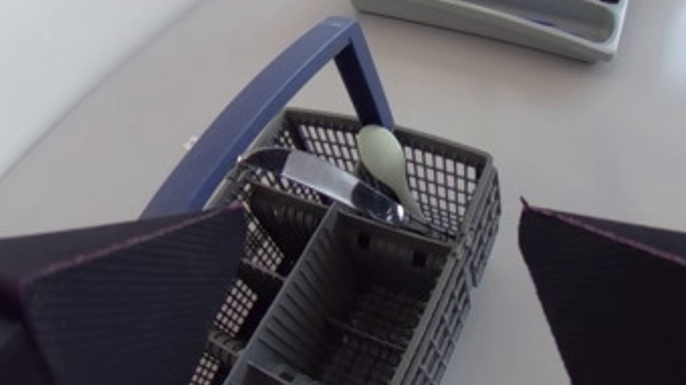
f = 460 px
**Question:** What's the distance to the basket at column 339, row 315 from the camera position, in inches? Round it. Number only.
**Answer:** 12

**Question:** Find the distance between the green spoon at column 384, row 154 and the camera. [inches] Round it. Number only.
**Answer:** 10

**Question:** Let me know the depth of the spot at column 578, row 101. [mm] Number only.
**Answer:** 400

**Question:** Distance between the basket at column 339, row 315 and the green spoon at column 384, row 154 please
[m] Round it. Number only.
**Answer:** 0.12

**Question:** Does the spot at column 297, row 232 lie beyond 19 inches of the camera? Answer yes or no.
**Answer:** No

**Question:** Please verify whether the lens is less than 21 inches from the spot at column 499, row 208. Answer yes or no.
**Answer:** Yes

